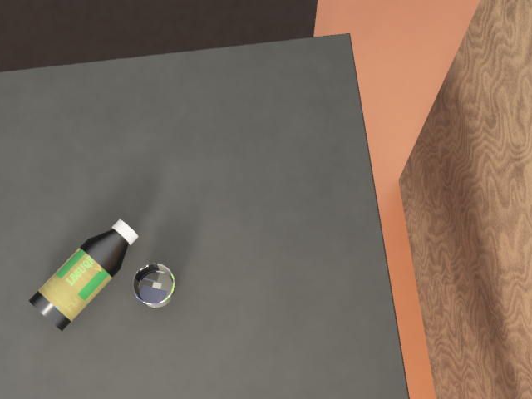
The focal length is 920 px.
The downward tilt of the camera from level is 73 deg.
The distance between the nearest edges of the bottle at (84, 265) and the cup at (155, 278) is 21 mm.
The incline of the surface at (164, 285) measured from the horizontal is 0 deg.
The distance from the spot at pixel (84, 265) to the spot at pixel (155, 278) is 88 mm.
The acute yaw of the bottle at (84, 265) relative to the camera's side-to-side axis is 49 deg.
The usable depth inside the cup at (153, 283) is 31 mm.
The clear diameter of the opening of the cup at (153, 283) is 45 mm.
